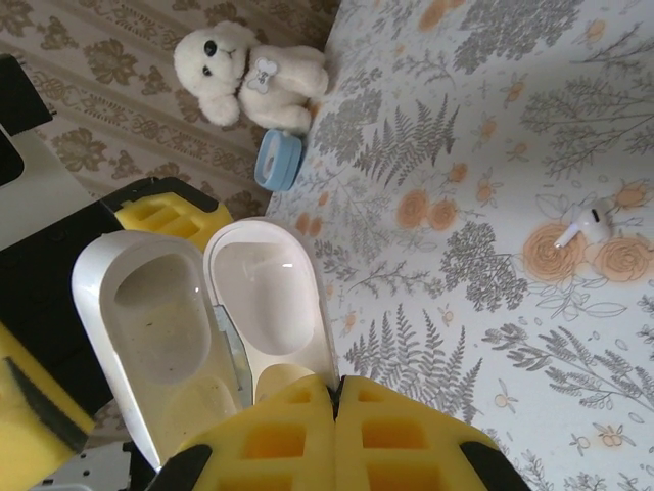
**Question:** If the earbud at pixel <591, 222> were pushed directly away from the centre of the photo, which way would it move in the image, left or right?
**Answer:** right

**Question:** To blur out the part of the charging case at pixel <198, 337> for privacy, which half of the image should I blur, right or left?
**Answer:** left

